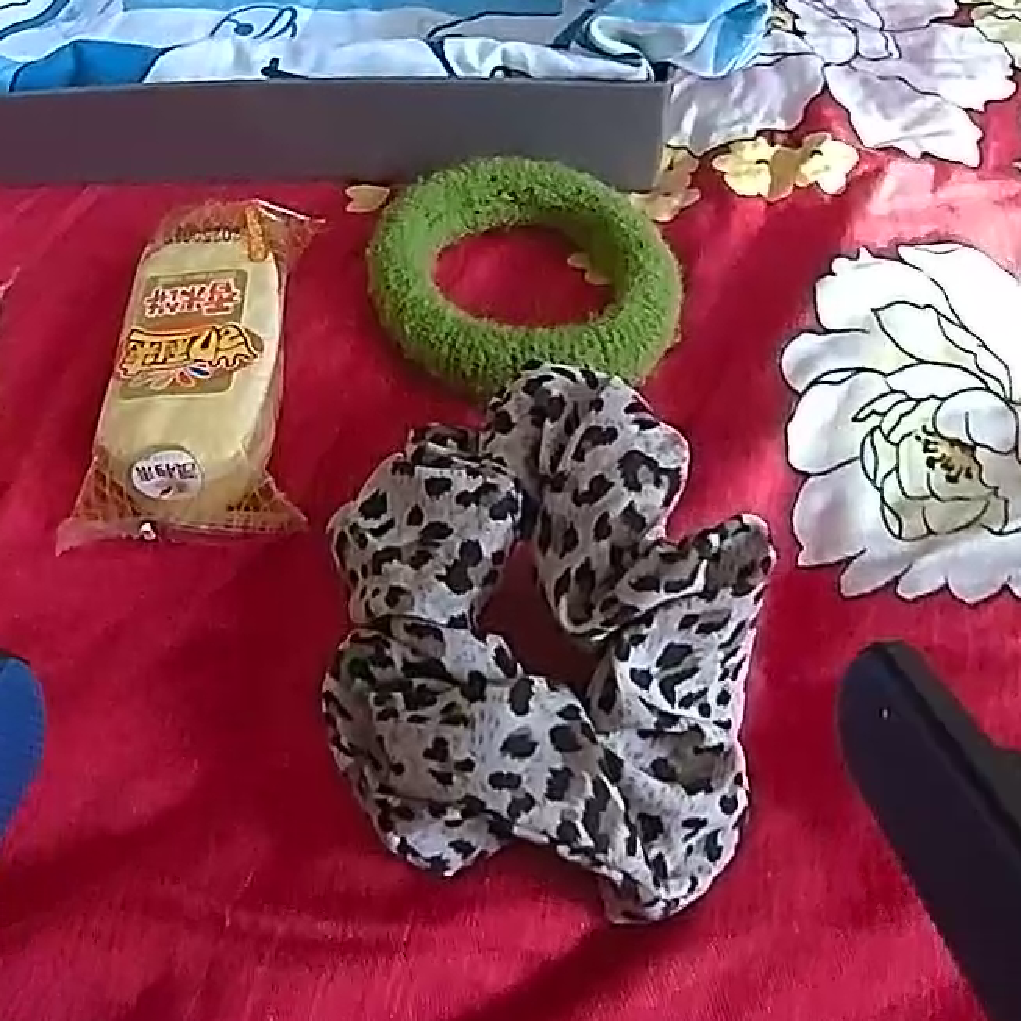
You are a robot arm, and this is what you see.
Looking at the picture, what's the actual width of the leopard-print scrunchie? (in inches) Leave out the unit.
2.9

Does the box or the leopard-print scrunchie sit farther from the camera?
box

